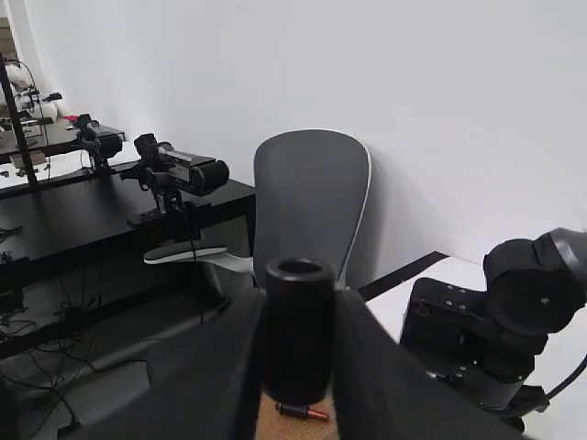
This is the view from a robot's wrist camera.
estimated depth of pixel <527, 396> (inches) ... 18
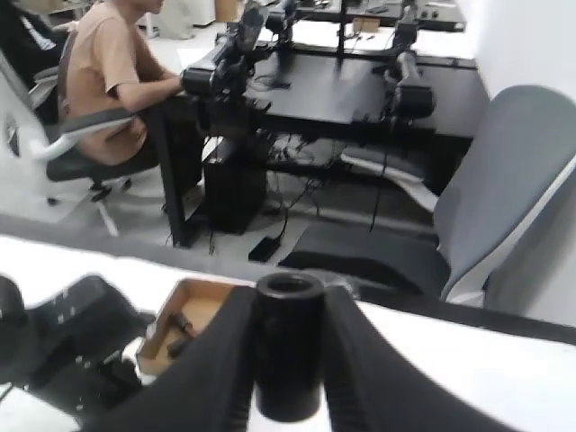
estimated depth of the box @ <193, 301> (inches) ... 28
